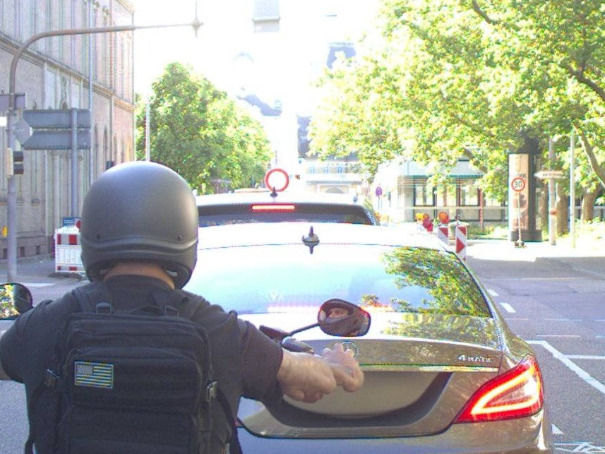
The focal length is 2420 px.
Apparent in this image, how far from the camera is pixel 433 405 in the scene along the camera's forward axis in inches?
361

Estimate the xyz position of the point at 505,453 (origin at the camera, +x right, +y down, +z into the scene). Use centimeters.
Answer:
(77, 85, 915)

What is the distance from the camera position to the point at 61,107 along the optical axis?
64.9m

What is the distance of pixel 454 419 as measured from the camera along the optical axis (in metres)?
9.13

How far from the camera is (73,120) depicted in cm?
6492

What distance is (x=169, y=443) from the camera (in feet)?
16.0

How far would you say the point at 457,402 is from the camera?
9206 mm

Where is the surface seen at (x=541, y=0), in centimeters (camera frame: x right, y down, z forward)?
(698, -657, 7040)

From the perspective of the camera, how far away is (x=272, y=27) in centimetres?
5194

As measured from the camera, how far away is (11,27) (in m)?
60.9

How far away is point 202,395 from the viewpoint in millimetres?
4858

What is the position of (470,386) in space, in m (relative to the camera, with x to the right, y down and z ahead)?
(0.63, 0.60, 9.06)

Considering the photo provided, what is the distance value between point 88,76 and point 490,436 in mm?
67431
